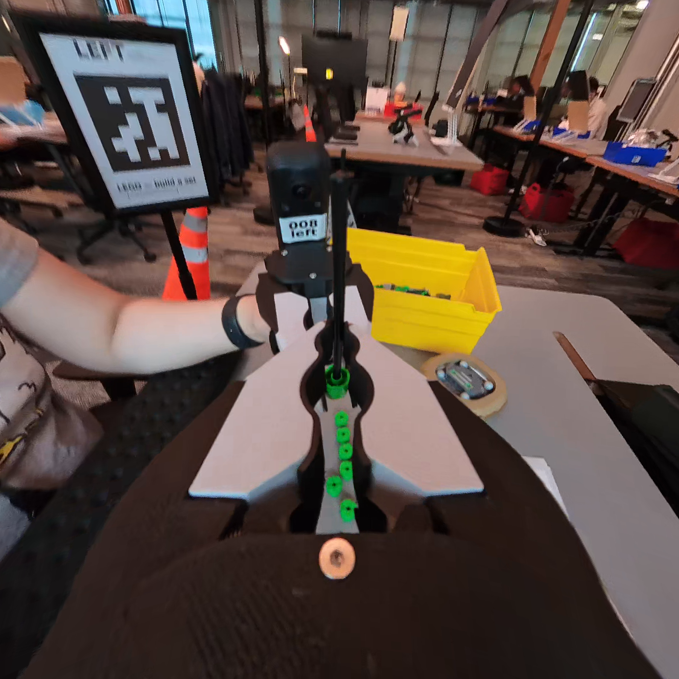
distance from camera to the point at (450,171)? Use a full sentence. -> The camera is separated from the point at (450,171) by 159.4 cm.
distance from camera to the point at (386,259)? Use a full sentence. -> The camera is separated from the point at (386,259) by 60.0 cm.
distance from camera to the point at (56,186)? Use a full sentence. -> The camera is separated from the point at (56,186) by 189.5 cm.
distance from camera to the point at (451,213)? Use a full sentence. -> The camera is separated from the point at (451,213) by 337.9 cm.
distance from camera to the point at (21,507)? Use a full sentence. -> The camera is separated from the point at (21,507) by 28.3 cm.
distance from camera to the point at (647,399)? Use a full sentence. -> The camera is separated from the point at (647,399) by 36.8 cm.
